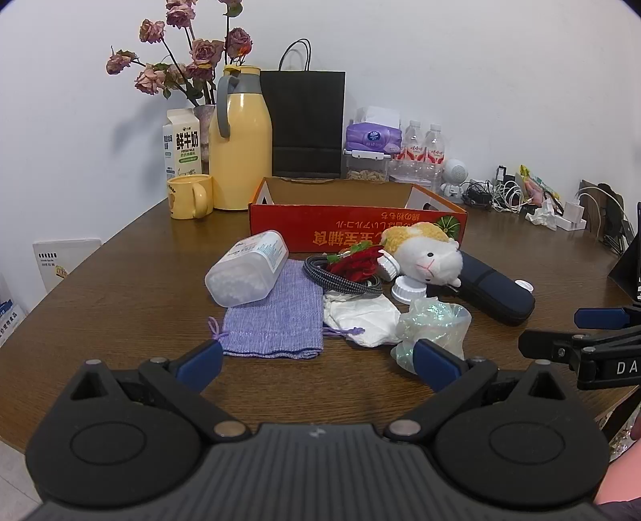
The distance from the camera to the black paper bag seen at (x=307, y=120) is 66.1cm.
Along the camera's viewing axis, the yellow mug seen at (x=188, y=196) is 52.5cm out.
Comparing the purple knit pouch seen at (x=277, y=321) with the yellow thermos seen at (x=238, y=140), the object at greater depth is the yellow thermos.
Point (x=228, y=198) is at a depth of 58.4cm.
The open red cardboard box seen at (x=357, y=233) and the white-and-yellow plush toy seen at (x=425, y=251) differ in depth, and the closer of them is the white-and-yellow plush toy.
The vector from point (x=96, y=114) to the purple knit pouch seen at (x=277, y=321) has a length of 95.4cm.
